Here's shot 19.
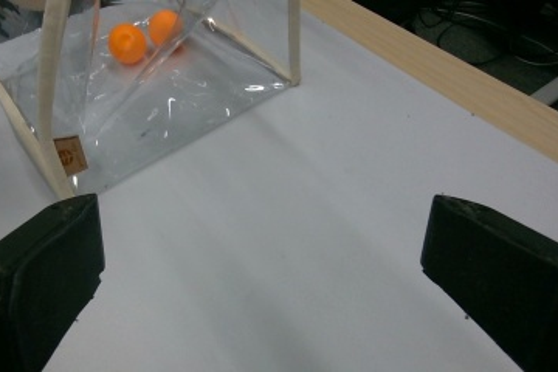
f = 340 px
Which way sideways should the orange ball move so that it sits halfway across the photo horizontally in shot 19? right
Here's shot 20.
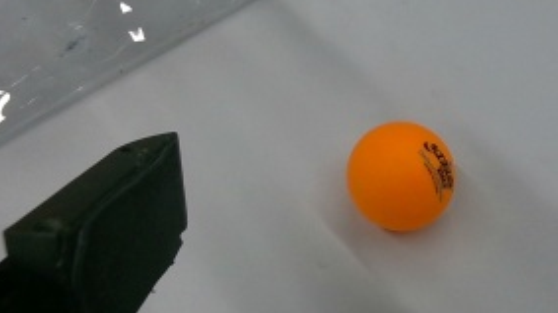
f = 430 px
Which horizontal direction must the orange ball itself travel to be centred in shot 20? left
